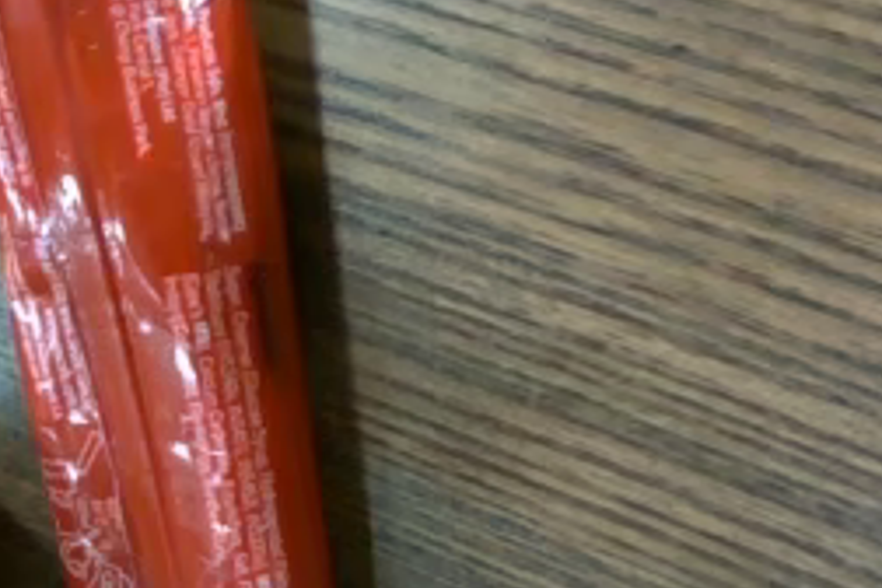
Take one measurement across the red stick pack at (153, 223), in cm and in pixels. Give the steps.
Physical size ≈ 2.8 cm
Edge pixels: (0, 251), (279, 201)
Size in pixels = √((279 − 0)² + (251 − 201)²) = 283 px
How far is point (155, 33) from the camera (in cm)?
10.3
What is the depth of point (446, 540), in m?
0.116
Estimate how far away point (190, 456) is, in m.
0.110
